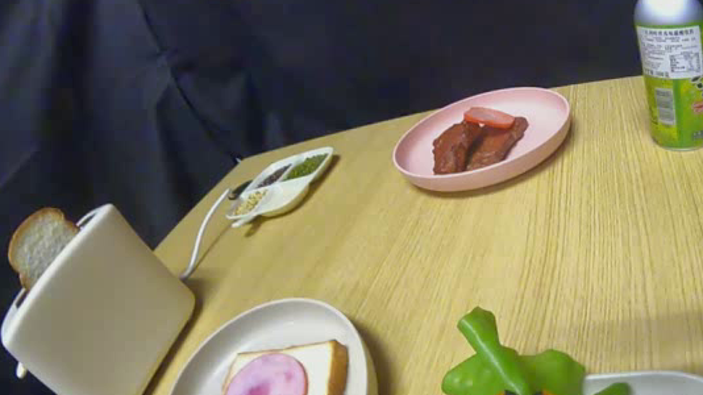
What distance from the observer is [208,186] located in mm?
1246

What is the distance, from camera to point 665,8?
0.223 meters

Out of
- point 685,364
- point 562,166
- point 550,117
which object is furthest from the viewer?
point 550,117

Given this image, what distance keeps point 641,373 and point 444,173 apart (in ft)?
0.951

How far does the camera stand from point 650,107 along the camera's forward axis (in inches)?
11.47

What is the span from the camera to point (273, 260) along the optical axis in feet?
1.599

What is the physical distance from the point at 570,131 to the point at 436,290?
249mm

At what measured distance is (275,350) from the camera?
0.291m

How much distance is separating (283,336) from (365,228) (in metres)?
0.159

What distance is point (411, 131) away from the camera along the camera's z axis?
53.1 centimetres

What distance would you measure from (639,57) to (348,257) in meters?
0.506

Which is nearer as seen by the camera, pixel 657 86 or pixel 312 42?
pixel 657 86

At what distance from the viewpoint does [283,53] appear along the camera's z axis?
935 mm

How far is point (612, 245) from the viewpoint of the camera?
251 millimetres

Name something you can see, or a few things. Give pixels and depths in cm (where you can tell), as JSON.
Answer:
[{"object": "small white condiment dish", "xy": [281, 184], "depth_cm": 64.0}, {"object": "pink plate", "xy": [543, 111], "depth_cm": 44.6}, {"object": "silver-green bottle", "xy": [676, 57], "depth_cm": 23.6}, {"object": "leafy greens", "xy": [516, 373], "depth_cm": 13.5}, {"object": "cream toaster", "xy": [100, 329]}]

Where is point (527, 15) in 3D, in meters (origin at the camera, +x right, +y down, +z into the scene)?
(0.235, -0.319, 0.556)

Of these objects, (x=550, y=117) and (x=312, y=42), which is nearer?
(x=550, y=117)

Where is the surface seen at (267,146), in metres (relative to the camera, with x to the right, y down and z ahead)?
(-0.252, -0.164, 1.244)
